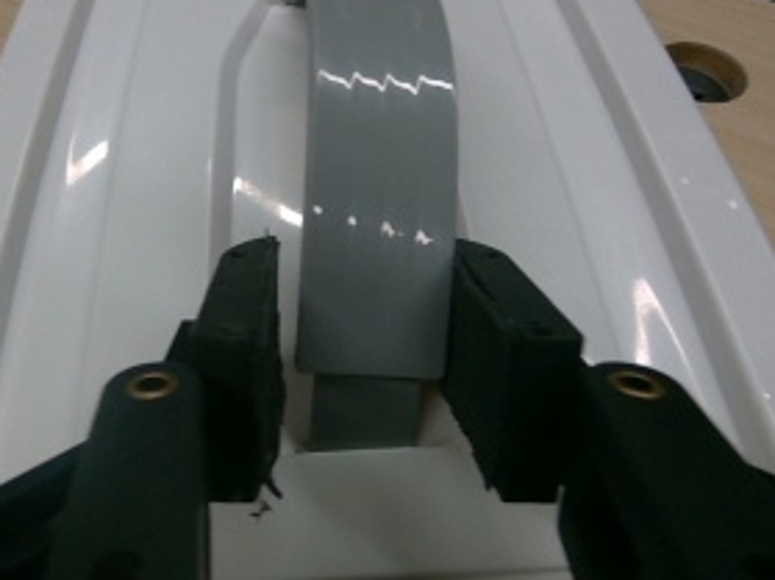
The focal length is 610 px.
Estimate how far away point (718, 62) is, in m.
0.345
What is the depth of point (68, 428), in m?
0.126
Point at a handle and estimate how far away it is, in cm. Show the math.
Pixel: (373, 162)
Edge pixels: (307, 199), (457, 200)
Apparent size = √((457 − 307)² + (200 − 199)²) = 150 px
Actual size ≈ 2.4 cm
Distance from the camera = focal length × actual size ÷ apparent size = 610 × 2.4 ÷ 150 = 9.8 cm
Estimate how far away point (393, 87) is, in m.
0.106
